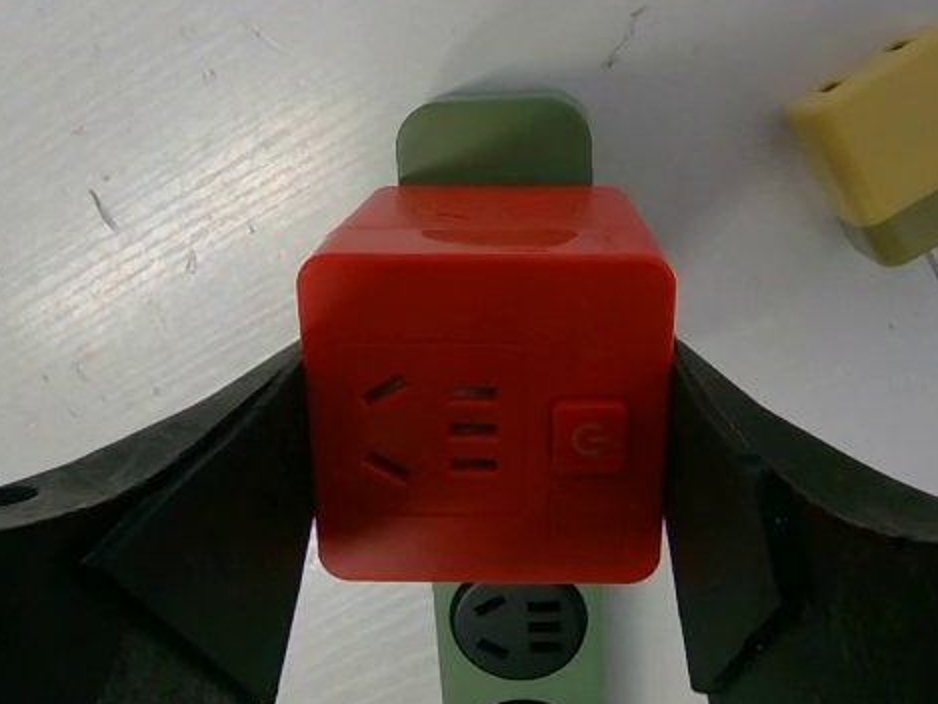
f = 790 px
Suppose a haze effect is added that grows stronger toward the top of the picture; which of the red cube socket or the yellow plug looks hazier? The yellow plug.
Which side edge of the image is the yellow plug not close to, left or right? Left.
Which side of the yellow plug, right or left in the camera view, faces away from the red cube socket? Right.
